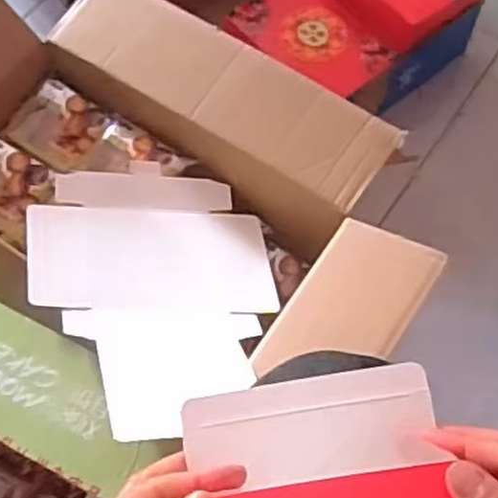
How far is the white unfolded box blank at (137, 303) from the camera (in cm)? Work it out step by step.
Opposite edges: (146, 164), (144, 441)
Actual size ≈ 25.1 cm
Apparent size = √((146 - 144)² + (441 - 164)²) = 277 px
Focal length ≈ 750 px
Depth = focal length · actual size / apparent size = 750 · 25.1 / 277 = 68.0 cm
